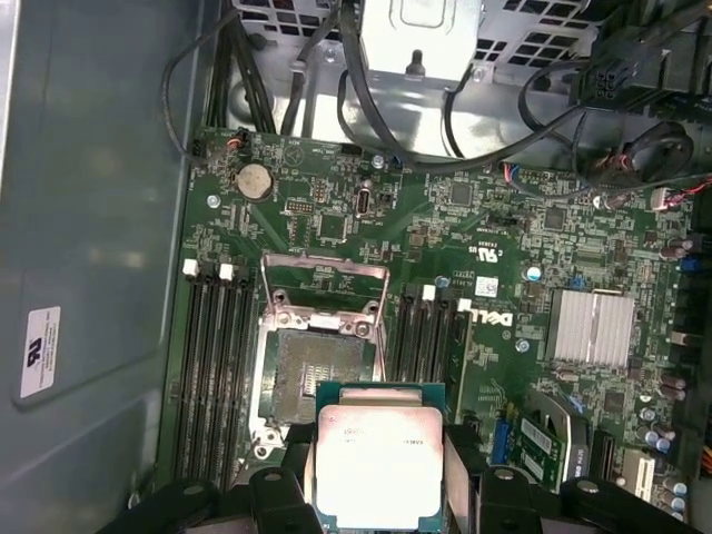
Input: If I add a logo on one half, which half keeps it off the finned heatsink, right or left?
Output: left
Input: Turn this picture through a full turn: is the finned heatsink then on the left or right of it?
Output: right
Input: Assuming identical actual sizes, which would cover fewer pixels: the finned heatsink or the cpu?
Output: the finned heatsink
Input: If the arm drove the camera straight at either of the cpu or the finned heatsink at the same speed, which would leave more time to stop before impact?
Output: the finned heatsink
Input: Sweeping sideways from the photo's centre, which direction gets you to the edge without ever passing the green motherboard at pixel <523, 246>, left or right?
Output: left
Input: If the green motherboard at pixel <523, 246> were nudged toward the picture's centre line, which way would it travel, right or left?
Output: left
